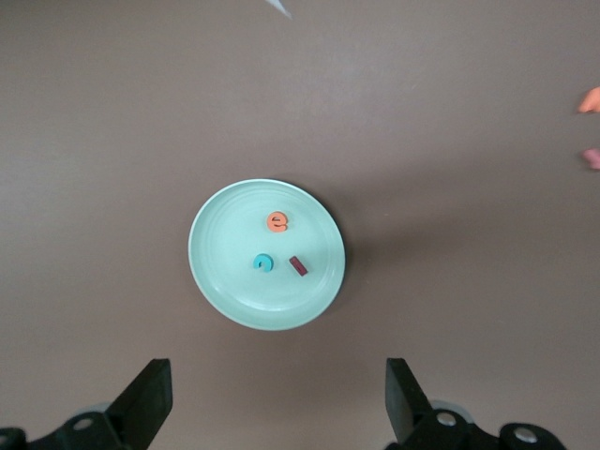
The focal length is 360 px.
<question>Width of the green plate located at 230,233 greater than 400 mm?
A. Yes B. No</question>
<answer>B. No</answer>
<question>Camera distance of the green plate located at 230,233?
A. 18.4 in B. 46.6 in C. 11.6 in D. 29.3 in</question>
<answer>A. 18.4 in</answer>
